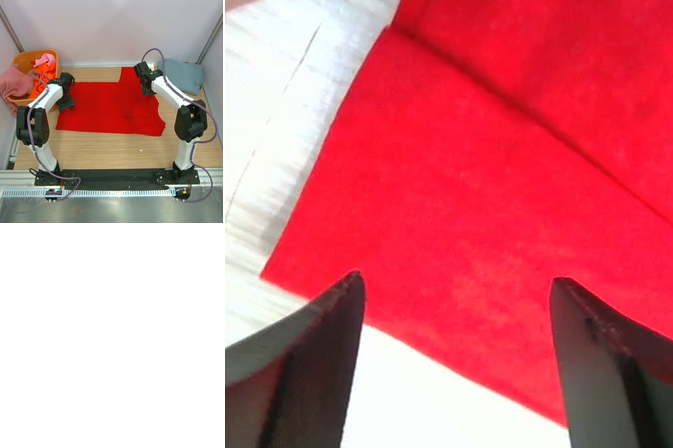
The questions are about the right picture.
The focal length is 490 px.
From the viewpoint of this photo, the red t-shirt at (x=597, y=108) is 18 cm away.
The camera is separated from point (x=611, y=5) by 16 cm.
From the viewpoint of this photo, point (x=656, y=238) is 20 cm away.
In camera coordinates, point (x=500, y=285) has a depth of 22 cm.
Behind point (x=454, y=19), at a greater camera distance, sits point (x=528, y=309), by 6 cm.
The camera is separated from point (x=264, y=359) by 8 cm.
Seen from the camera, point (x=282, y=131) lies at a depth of 20 cm.
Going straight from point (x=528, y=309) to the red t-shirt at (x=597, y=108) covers 10 cm.
